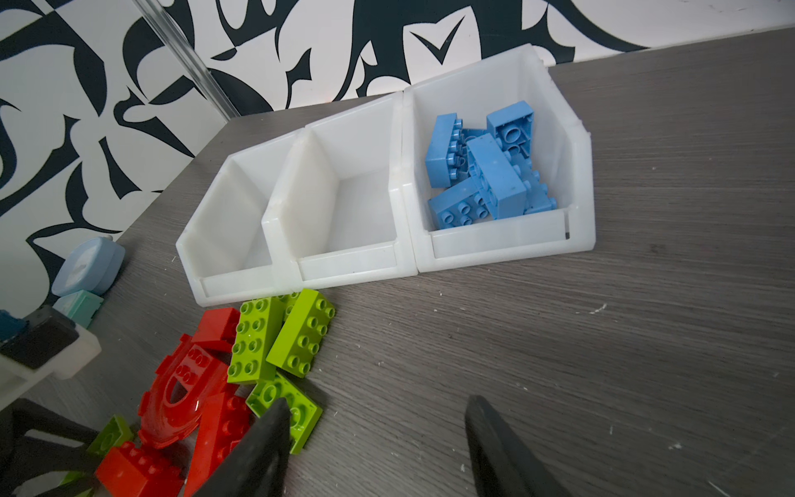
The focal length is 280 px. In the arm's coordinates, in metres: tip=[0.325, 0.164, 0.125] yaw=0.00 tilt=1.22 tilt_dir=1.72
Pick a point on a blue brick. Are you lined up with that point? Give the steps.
Blue brick: at (509, 123)
Spot straight below the gripper: (446, 454)
Offset right in the picture ≈ 0.101 m
Offset up in the picture ≈ 0.203 m
Picture right, in the arm's axes = (cos(yaw), sin(yaw)) = (cos(0.00), sin(0.00)) = (1.000, 0.000)
Picture up, in the arm's axes = (-sin(yaw), cos(yaw)) = (0.000, 1.000)
Move = offset right × picture right + offset up × picture up = 0.101 × (1.000, 0.000) + 0.203 × (0.000, 1.000) = (0.101, 0.203) m
New position = tip + move = (0.325, 0.164) + (0.101, 0.203) = (0.426, 0.367) m
Length of the move = √(0.101² + 0.203²) = 0.227 m
Lined up (within 0.02 m)? 0.227 ≥ 0.02, so no
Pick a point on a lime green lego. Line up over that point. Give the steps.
Lime green lego: at (296, 346)
Spot straight below the gripper: (446, 454)
Offset right in the picture ≈ -0.104 m
Offset up in the picture ≈ 0.070 m
Picture right, in the arm's axes = (cos(yaw), sin(yaw)) = (cos(0.00), sin(0.00)) = (1.000, 0.000)
Picture up, in the arm's axes = (-sin(yaw), cos(yaw)) = (0.000, 1.000)
Move = offset right × picture right + offset up × picture up = -0.104 × (1.000, 0.000) + 0.070 × (0.000, 1.000) = (-0.104, 0.070) m
New position = tip + move = (0.325, 0.164) + (-0.104, 0.070) = (0.221, 0.234) m
Length of the move = √((-0.104)² + 0.070²) = 0.125 m
Already lined up (within 0.02 m)? 0.125 ≥ 0.02, so no
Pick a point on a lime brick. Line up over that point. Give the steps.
Lime brick: at (258, 326)
Spot straight below the gripper: (446, 454)
Offset right in the picture ≈ -0.133 m
Offset up in the picture ≈ 0.084 m
Picture right, in the arm's axes = (cos(yaw), sin(yaw)) = (cos(0.00), sin(0.00)) = (1.000, 0.000)
Picture up, in the arm's axes = (-sin(yaw), cos(yaw)) = (0.000, 1.000)
Move = offset right × picture right + offset up × picture up = -0.133 × (1.000, 0.000) + 0.084 × (0.000, 1.000) = (-0.133, 0.084) m
New position = tip + move = (0.325, 0.164) + (-0.133, 0.084) = (0.192, 0.248) m
Length of the move = √((-0.133)² + 0.084²) = 0.157 m
Already lined up (within 0.02 m)? 0.157 ≥ 0.02, so no
